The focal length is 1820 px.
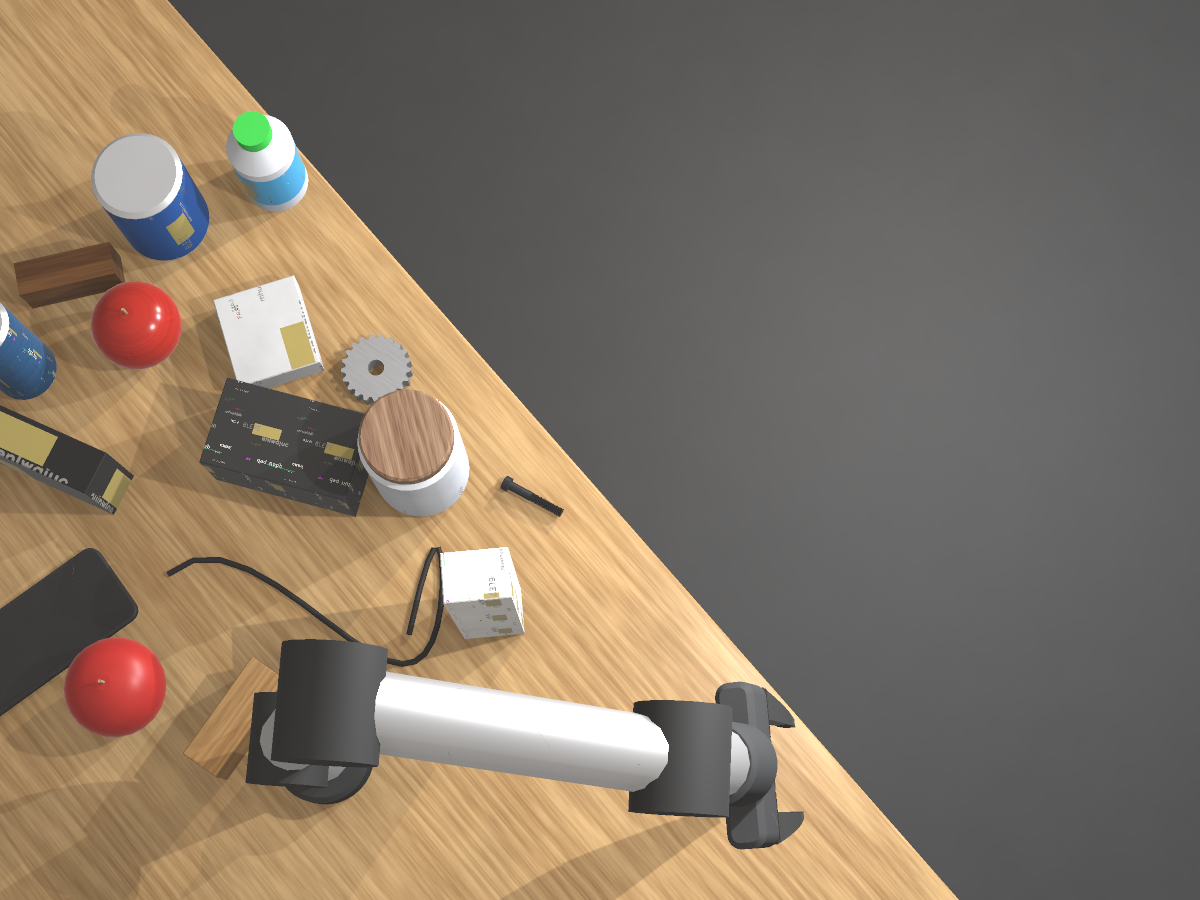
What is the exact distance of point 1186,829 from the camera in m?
2.17

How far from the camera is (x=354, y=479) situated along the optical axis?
1.47m

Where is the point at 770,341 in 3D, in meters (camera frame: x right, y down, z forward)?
(0.217, -0.138, 2.309)

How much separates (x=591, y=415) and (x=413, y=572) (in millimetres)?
813

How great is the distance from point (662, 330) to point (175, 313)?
914 mm

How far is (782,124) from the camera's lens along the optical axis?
93.58 inches

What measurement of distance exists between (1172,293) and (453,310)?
918 mm

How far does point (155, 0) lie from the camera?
1.62 metres

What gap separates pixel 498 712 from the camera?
1.00m

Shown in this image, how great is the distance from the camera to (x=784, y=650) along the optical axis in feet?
7.28

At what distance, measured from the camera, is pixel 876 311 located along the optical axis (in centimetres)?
231.7

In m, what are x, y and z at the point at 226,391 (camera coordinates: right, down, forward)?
(-0.302, -0.047, 1.468)

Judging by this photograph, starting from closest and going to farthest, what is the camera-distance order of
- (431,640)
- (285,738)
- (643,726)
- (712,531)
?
(285,738) → (643,726) → (431,640) → (712,531)

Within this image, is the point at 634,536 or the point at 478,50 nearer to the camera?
the point at 634,536

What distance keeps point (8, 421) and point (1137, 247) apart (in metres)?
1.48

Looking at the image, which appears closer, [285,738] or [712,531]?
[285,738]

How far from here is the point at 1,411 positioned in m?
1.45
